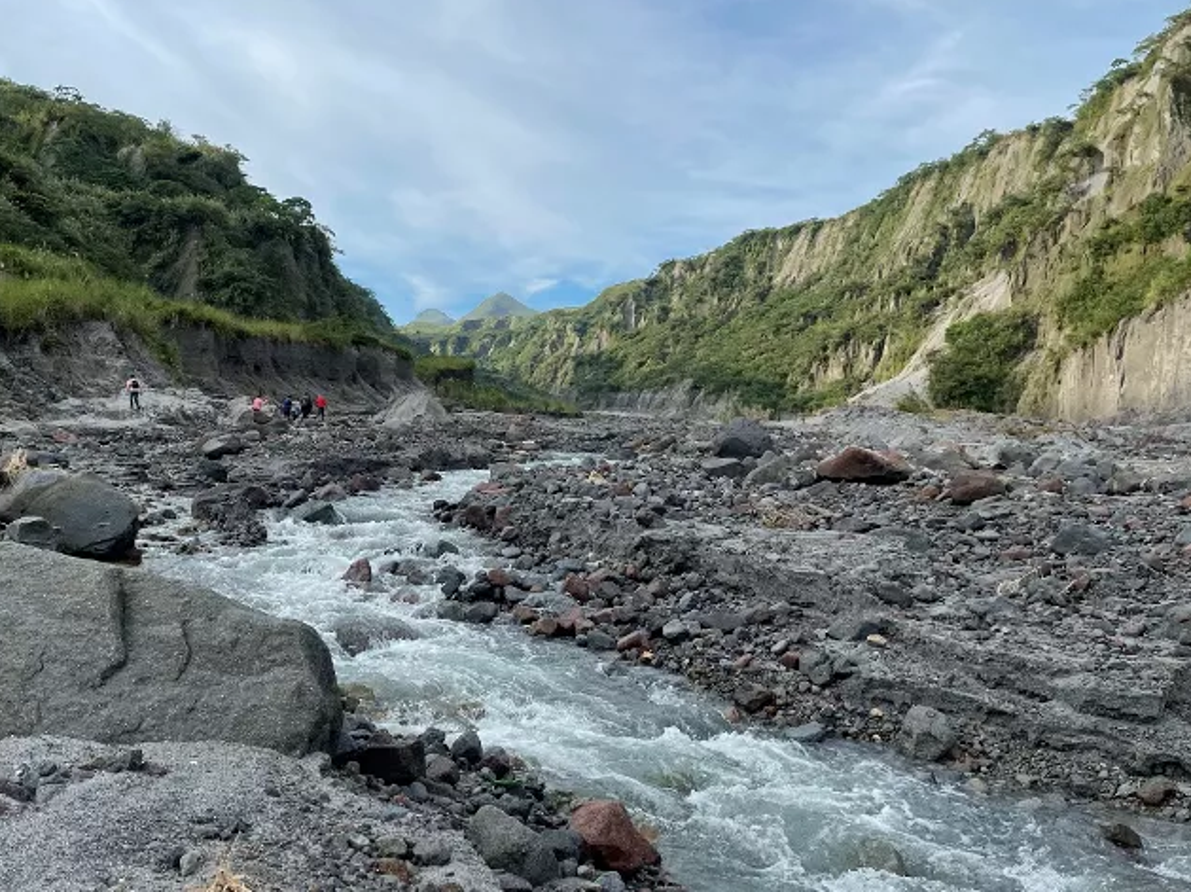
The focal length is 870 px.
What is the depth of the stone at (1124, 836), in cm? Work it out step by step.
Edge pixels: (1100, 828), (1143, 843)
Real size ≈ 32.1 cm
Size in the image = √((1143 − 1100)² + (843 − 828)²) = 46 px
Depth = focal length × real size / size in the image = 870 × 32.1 / 46 = 607.1 cm
